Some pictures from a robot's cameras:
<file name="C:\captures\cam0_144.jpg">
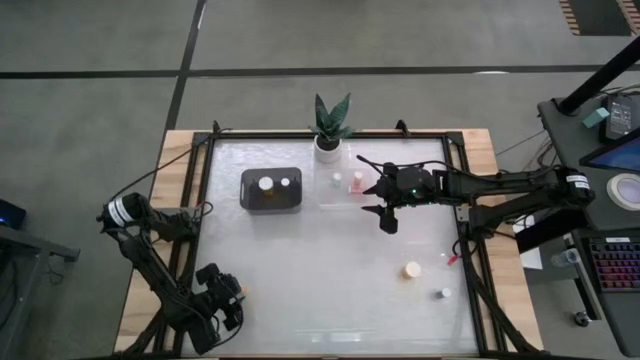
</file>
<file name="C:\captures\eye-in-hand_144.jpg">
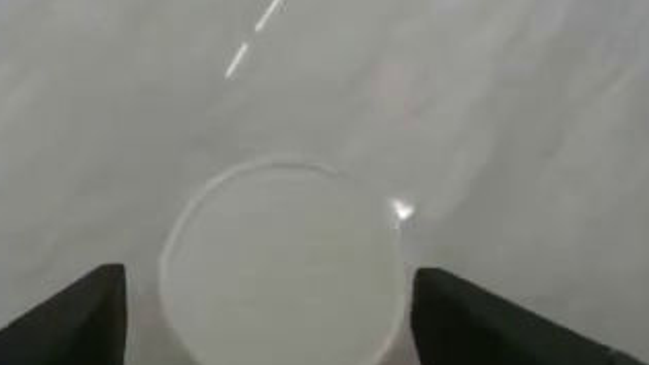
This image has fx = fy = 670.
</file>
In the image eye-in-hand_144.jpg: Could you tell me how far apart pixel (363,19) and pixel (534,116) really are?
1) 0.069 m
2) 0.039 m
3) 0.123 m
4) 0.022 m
2)
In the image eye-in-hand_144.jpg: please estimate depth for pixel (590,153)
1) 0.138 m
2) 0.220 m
1)
